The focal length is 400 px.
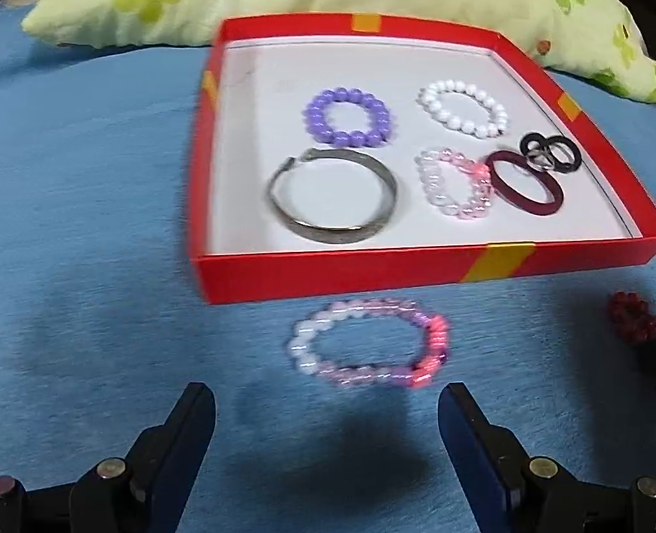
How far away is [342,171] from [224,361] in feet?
0.39

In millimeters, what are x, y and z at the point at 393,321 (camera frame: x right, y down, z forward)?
(27, 23, 161)

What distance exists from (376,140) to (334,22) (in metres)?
0.17

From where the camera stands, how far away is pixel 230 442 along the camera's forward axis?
127 mm

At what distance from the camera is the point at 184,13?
28.3 cm

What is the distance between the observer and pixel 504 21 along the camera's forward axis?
318 millimetres

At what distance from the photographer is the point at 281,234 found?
180 millimetres

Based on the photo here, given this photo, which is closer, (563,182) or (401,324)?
(401,324)

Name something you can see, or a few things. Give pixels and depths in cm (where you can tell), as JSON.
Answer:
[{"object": "pale pink bracelet", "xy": [454, 186]}, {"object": "maroon ring", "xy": [525, 182]}, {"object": "red box", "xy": [389, 270], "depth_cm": 15.6}, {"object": "pink-and-white bead bracelet", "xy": [432, 338]}, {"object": "silver bangle", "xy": [331, 199]}, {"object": "purple bead bracelet", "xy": [347, 118]}]

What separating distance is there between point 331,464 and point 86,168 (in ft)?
0.70

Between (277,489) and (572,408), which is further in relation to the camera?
(572,408)

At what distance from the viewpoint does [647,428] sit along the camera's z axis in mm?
135

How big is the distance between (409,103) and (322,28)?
126mm

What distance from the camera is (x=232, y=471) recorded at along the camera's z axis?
0.398 ft

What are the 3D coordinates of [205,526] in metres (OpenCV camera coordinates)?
(-0.041, 0.087, 0.109)

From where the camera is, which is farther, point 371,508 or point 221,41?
point 221,41

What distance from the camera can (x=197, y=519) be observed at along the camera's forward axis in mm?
110

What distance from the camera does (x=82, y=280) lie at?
0.523 ft
